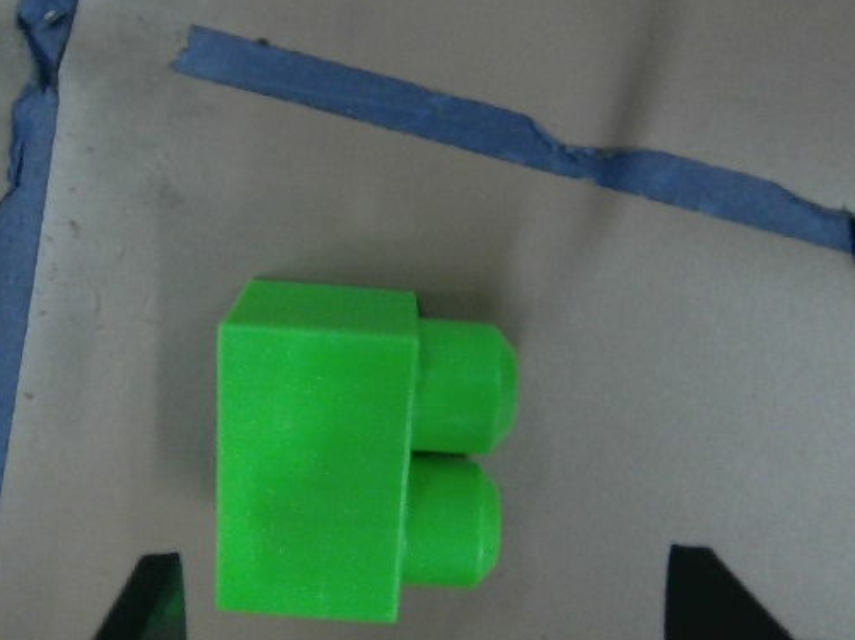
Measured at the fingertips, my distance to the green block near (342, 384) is 43 mm.
